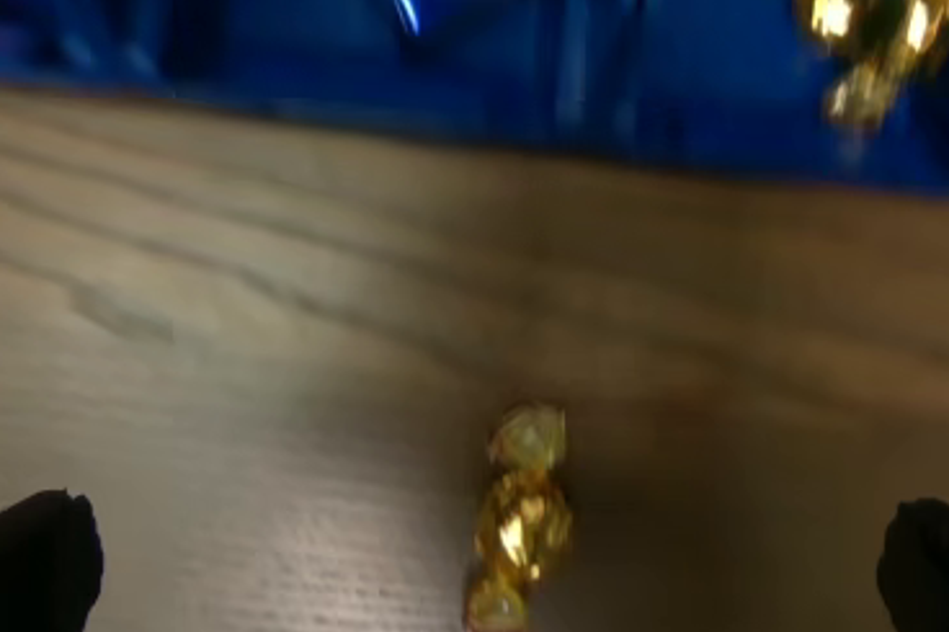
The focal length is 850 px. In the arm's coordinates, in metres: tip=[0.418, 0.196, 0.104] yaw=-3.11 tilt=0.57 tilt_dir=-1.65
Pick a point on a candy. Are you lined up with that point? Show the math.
Candy: pixel (522, 524)
Going straight down, the gripper lands at: (469, 391)
Error right in the picture ≈ 0.012 m
Error up in the picture ≈ -0.029 m
Picture right, in the arm's axes = (cos(yaw), sin(yaw)) = (cos(-3.11), sin(-3.11)) = (-1.000, -0.032)
Picture up, in the arm's axes = (-sin(yaw), cos(yaw)) = (0.032, -1.000)
Move = error right × picture right + error up × picture up = 0.012 × (-1.000, -0.032) + (-0.029) × (0.032, -1.000) = (-0.013, 0.029) m
Goal = tip + move = (0.418, 0.196) + (-0.013, 0.029) = (0.405, 0.225) m
Distance to move = √((-0.013)² + 0.029²) = 0.032 m
Lined up (within 0.02 m)? 0.032 ≥ 0.02, so no
